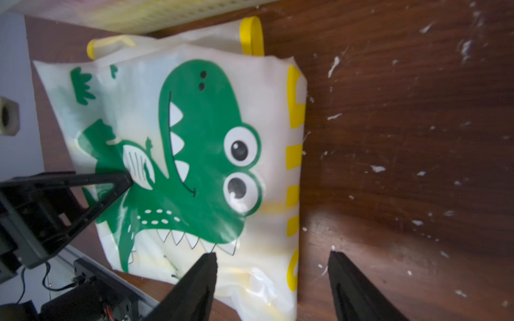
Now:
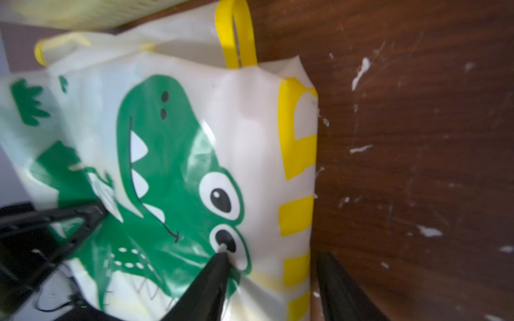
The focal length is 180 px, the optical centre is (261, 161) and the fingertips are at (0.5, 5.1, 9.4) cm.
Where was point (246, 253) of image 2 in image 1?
[257, 189]
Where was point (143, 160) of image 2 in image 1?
[180, 123]
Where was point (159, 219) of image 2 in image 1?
[181, 177]
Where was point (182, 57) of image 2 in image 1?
[218, 49]
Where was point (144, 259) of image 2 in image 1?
[170, 214]
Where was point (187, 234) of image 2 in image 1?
[205, 187]
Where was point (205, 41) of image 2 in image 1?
[230, 43]
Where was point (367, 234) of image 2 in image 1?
[339, 176]
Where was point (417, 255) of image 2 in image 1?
[371, 186]
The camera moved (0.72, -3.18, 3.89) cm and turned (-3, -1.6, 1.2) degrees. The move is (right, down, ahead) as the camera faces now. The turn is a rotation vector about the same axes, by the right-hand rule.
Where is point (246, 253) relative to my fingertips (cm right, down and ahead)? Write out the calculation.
Match in image 1: (257, 189)
Lens distortion: small
Without the rotation = (257, 189) rotated by (3, 1.6, -1.2) degrees = (263, 179)
Shift in y = 179 - 253 = -74 px
Pixels from centre = 179 - 161 = 18 px
Depth = (focal length · move down - pixels from centre · move ahead) / shift = (180 · (-3.18) - 18 · 3.89) / (-74) = (-572.4 - 70.02) / (-74) = -642.42 / (-74) = 8.7 cm
Right of the camera ≈ -0.8 cm
Down from the camera ≈ 4.2 cm
From the fingertips = (right, down, depth) - fingertips = (-0.8, 4.2, 8.7) - (0.5, 5.1, 9.4) = (-1.3, -0.9, -0.7) cm
Between the fingers? maybe
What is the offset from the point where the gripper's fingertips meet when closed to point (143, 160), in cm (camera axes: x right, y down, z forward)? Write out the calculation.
Match in image 1: (180, 123)
Lens distortion: small, but non-square pixels can throw off triangulation
Depth ≈ 10.0 cm
Right of the camera = (x - centre x) · depth / focal length = (143 - 261) · 10.0 / 180 = -6.6 cm
Down from the camera = (y - centre y) · depth / focal length = (160 - 161) · 10.0 / 180 = -0.1 cm
From the fingertips = (right, down, depth) - fingertips = (-6.6, -0.1, 10.0) - (0.5, 5.1, 9.4) = (-7.1, -5.2, 0.6) cm
Between the fingers? no
